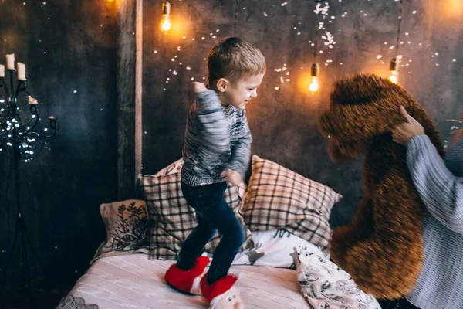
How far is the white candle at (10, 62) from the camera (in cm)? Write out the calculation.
Opposite edges: (10, 53), (11, 69)
Real span ≈ 10.1 cm
Span in pixels = √((11 - 10)² + (69 - 53)²) = 16 px
Focal length ≈ 360 px
Depth = focal length · real span / span in pixels = 360 · 10.1 / 16 = 227.2 cm
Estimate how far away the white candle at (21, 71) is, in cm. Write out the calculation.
Opposite edges: (21, 62), (21, 80)
Real span ≈ 11.4 cm
Span in pixels = 80 - 62 = 18 px
Depth = focal length · real span / span in pixels = 360 · 11.4 / 18 = 228.0 cm
